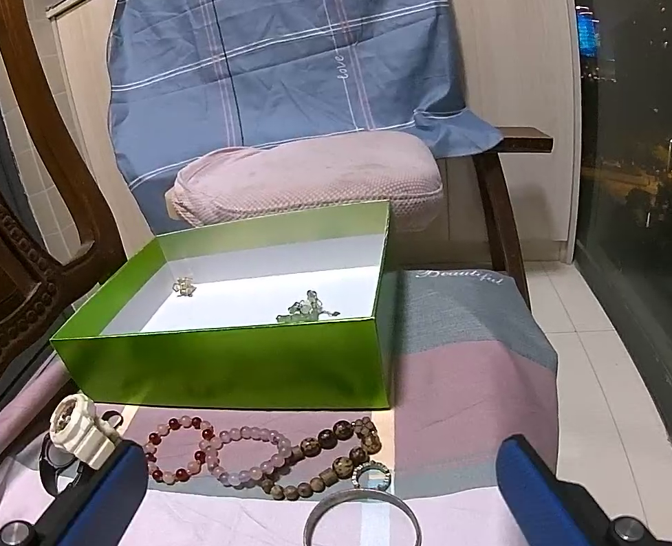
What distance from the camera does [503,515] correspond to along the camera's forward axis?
7.04 inches

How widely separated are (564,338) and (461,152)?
0.504 meters

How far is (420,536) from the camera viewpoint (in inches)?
7.11

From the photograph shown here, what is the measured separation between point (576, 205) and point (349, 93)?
2.403ft

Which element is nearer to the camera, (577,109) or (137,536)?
(137,536)

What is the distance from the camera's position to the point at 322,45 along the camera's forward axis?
978mm

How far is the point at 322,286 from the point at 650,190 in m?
0.837

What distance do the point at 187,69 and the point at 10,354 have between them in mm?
958

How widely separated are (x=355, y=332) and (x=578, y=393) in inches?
29.66

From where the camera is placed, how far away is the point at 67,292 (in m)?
0.369

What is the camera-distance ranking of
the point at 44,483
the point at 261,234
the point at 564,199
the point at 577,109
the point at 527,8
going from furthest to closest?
1. the point at 564,199
2. the point at 577,109
3. the point at 527,8
4. the point at 261,234
5. the point at 44,483

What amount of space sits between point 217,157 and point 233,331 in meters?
0.541

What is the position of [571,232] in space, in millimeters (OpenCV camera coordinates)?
(724, -144, 1163)

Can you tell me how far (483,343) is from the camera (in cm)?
29.6

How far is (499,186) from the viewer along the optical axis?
35.34 inches

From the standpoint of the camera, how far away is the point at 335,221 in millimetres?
424

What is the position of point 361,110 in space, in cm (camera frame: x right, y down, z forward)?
(6.6, -41.7, 102.6)

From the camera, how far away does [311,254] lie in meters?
0.444

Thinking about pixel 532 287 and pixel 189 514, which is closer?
pixel 189 514

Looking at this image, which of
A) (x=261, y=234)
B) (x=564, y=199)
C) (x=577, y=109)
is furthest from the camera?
(x=564, y=199)

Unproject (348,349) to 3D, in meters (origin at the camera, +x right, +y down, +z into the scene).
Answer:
(0.007, 0.045, 0.246)

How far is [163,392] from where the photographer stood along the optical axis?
0.294m
